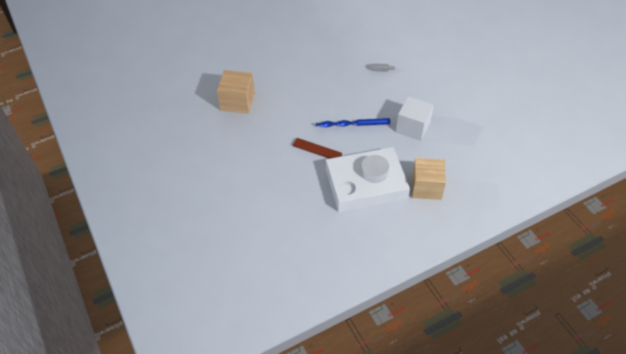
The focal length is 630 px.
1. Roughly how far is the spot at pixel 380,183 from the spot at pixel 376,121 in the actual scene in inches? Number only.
5.1
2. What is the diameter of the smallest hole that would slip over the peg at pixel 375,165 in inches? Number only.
1.5
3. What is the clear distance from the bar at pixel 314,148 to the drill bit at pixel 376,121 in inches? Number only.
1.3
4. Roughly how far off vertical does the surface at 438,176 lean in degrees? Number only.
90
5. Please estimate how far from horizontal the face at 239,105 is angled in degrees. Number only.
90
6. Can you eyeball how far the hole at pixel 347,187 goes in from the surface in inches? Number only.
0.3
